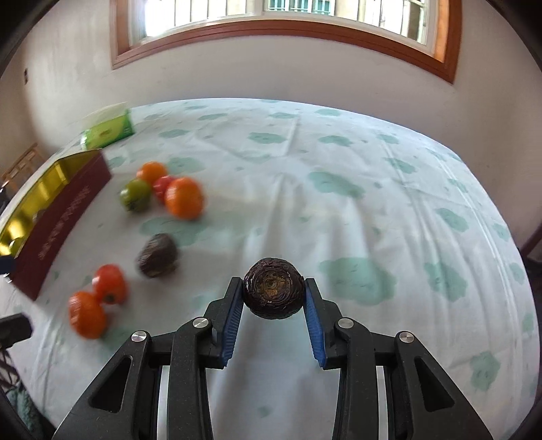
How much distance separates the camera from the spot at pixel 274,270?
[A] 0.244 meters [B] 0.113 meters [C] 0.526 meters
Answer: B
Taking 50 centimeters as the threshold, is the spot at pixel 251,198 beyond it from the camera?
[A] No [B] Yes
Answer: A
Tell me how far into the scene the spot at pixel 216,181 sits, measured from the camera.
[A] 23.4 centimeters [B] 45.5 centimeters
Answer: A
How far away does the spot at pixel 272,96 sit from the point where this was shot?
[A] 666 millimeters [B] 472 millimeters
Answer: A
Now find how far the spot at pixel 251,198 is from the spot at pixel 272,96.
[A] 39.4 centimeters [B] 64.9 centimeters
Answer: B
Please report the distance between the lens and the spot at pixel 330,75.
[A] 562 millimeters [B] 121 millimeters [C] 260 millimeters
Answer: A
